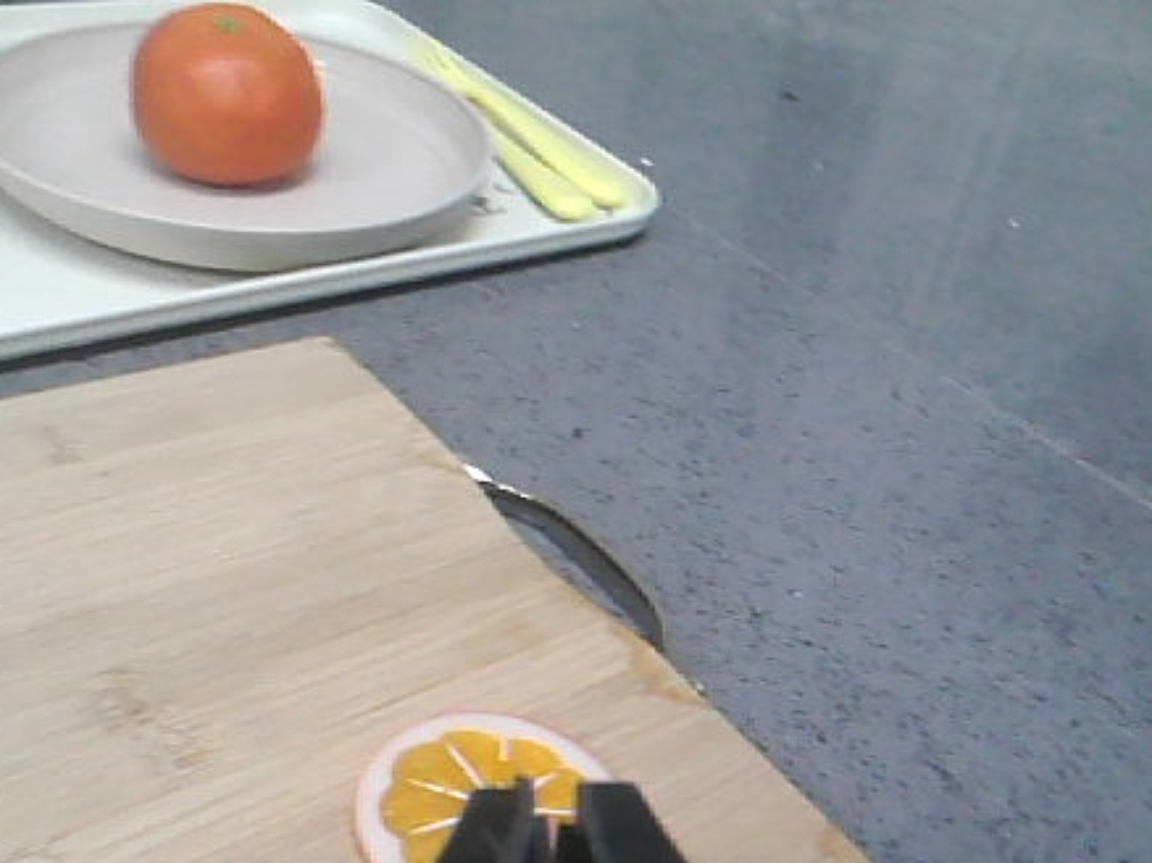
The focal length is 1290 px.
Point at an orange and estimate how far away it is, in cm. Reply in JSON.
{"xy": [224, 90], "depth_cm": 46.6}
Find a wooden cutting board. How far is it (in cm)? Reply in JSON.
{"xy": [67, 656], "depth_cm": 29.2}
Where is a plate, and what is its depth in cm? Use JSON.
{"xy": [401, 161], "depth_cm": 55.1}
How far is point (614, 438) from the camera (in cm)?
42.3
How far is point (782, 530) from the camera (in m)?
0.398
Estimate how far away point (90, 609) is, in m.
0.305
